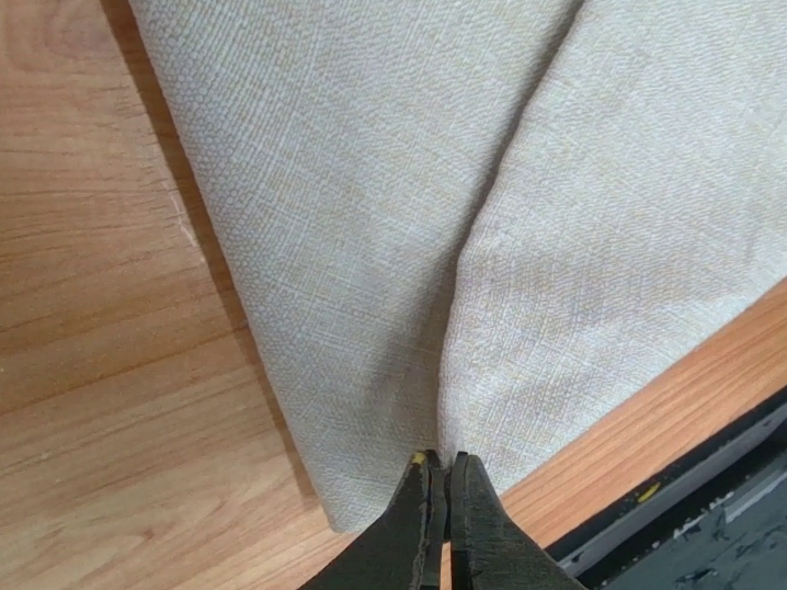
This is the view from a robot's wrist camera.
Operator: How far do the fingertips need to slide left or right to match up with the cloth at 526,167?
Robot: For the cloth at 526,167: 1.7 cm to the right.
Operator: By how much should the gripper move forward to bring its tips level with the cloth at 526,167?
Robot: Around 5.6 cm forward.
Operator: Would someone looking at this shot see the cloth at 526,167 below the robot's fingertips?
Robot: No.
